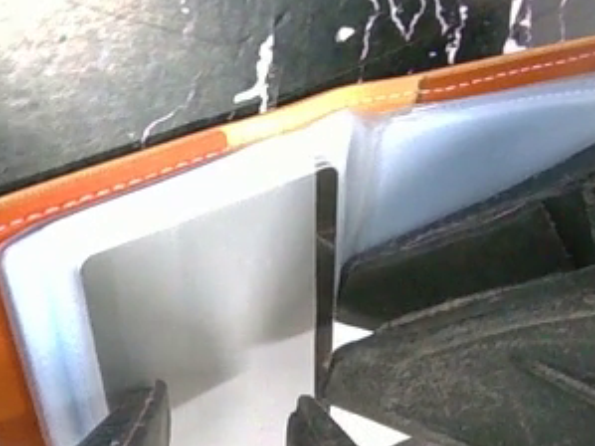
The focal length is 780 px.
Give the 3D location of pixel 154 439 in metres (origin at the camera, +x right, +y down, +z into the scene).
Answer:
(-0.024, 0.037, 0.128)

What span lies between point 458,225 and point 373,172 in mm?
23

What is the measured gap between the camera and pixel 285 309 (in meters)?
0.158

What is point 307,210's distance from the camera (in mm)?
151

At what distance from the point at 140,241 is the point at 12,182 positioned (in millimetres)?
23

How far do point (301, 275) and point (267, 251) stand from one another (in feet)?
0.039

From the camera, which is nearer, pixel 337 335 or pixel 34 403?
pixel 34 403

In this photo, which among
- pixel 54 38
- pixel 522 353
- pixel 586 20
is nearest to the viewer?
pixel 54 38

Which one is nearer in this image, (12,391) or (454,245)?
(12,391)

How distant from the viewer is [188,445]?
15.7 cm

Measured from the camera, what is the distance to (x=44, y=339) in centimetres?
12.6

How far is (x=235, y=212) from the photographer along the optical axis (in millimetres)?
140

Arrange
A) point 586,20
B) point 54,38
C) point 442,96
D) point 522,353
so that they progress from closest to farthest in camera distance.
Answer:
1. point 54,38
2. point 522,353
3. point 442,96
4. point 586,20

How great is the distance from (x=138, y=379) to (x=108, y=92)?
0.052 metres

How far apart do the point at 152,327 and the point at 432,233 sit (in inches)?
2.47

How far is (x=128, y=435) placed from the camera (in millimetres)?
112

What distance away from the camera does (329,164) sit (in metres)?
0.149

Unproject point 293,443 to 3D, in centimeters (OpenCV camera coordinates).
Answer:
(-0.1, 4.0, 13.8)

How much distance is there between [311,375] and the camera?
173mm

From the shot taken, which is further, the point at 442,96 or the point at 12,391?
the point at 442,96

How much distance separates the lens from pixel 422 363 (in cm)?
13.9

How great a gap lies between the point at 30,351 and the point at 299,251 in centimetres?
5.5

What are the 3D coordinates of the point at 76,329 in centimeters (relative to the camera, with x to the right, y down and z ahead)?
(-3.7, 1.8, 12.9)
